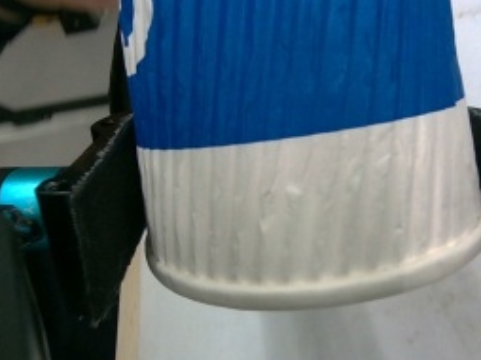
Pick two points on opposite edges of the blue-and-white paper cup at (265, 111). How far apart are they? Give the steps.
True span ≈ 6.2 cm
Edges: (137, 127), (462, 89)
Span in pixels = √((462 − 137)² + (127 − 89)²) = 327 px
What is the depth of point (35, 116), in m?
1.603
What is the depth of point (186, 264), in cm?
7.9
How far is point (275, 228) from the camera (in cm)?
7.0
